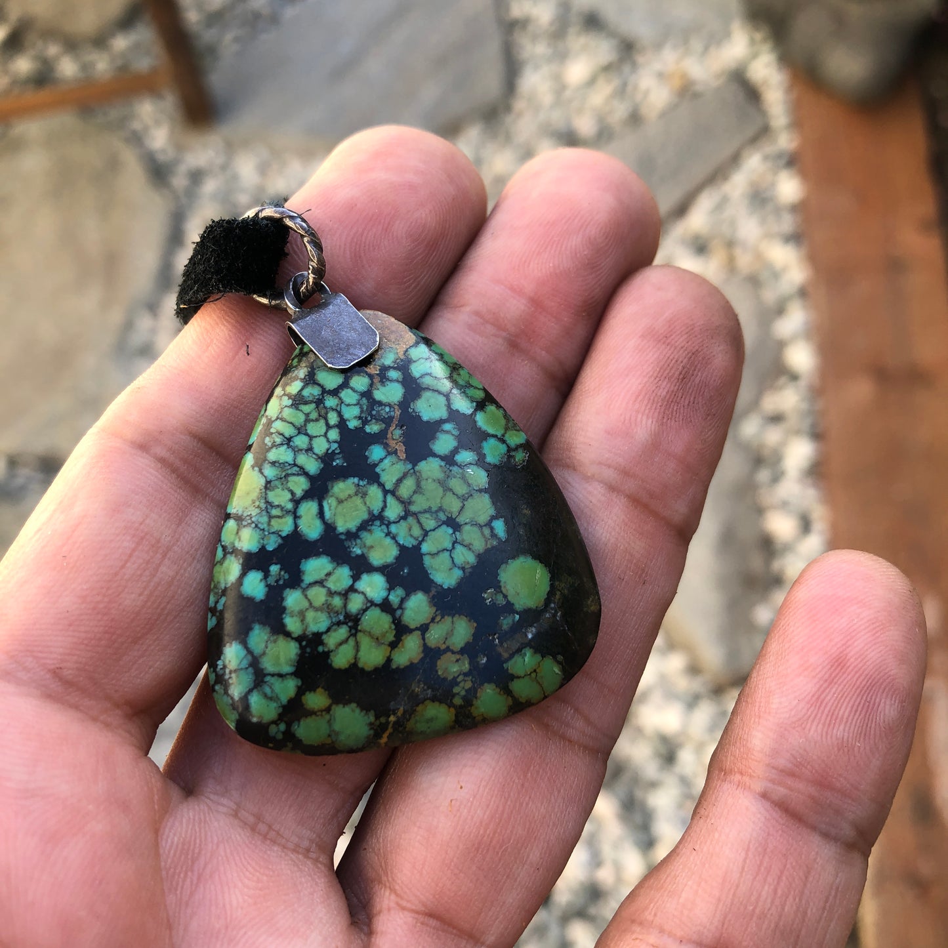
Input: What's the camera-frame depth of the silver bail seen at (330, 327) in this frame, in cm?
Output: about 16.3 centimeters
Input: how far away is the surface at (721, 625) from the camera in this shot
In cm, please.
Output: about 22.0 centimeters
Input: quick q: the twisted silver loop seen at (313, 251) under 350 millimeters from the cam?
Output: yep
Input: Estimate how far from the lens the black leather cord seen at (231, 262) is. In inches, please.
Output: about 6.5 inches
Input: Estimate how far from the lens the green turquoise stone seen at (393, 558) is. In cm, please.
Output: about 15.4 centimeters
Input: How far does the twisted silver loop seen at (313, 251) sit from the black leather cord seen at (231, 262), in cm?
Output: about 0.9 centimeters
